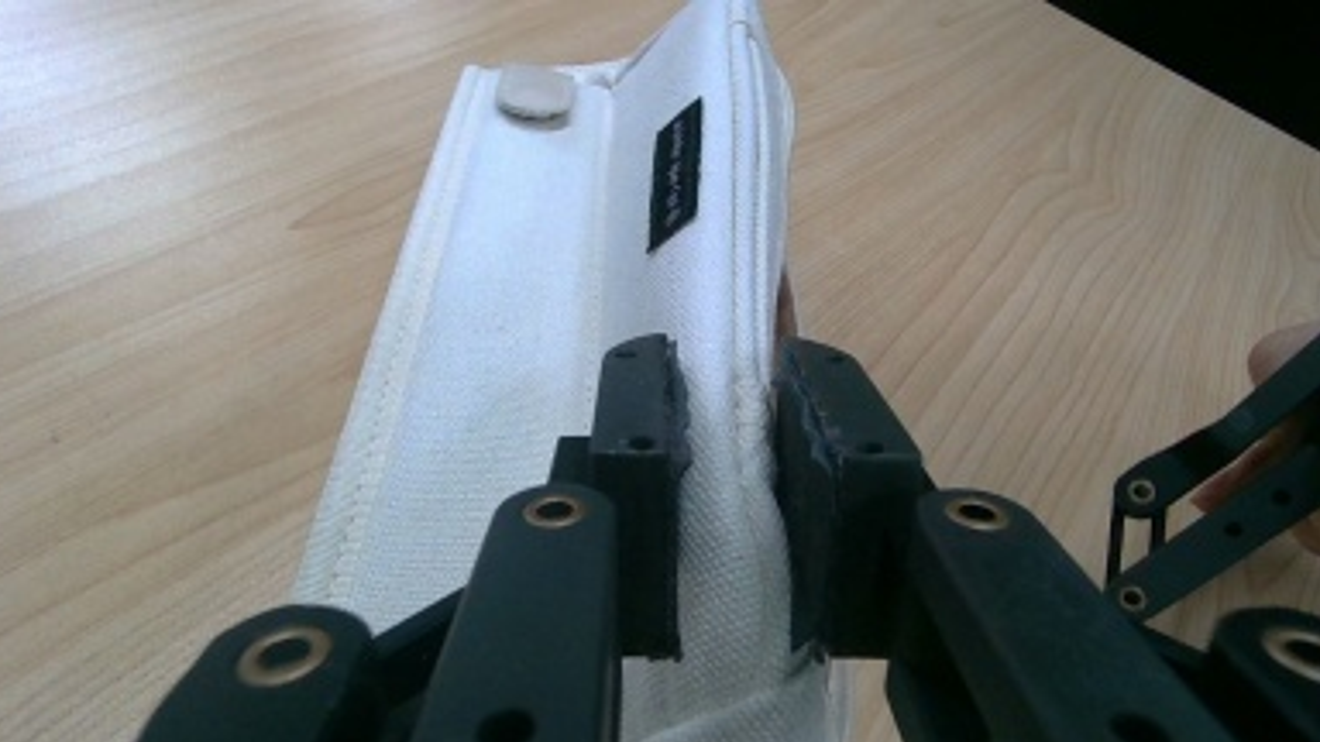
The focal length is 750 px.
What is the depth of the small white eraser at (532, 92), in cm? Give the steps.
True size ≈ 2.5 cm
Edges: (496, 92), (572, 92)
Size in pixels = 572 − 496 = 76 px
Depth = focal length × true size ÷ size in pixels = 750 × 2.5 ÷ 76 = 24.7 cm
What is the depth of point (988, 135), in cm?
35.0
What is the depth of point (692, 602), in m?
0.098
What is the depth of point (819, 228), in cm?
27.8
